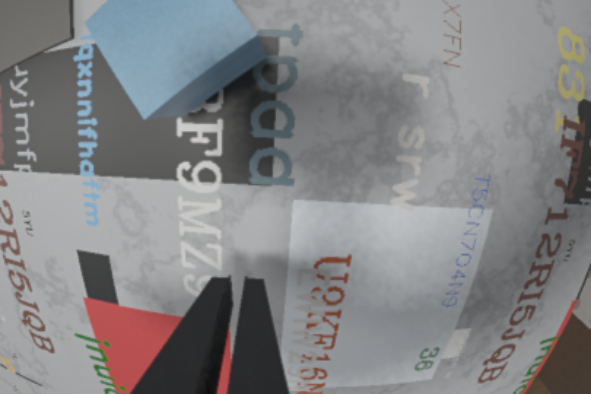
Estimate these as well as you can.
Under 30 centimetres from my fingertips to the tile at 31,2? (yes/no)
Yes.

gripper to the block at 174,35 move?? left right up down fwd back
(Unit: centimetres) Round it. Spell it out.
One centimetre left / seven centimetres up / one centimetre back.

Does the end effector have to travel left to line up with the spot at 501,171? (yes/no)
No.

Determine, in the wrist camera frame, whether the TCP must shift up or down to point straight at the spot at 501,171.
Up.

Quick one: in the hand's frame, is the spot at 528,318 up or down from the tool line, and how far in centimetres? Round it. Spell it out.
Four centimetres down.

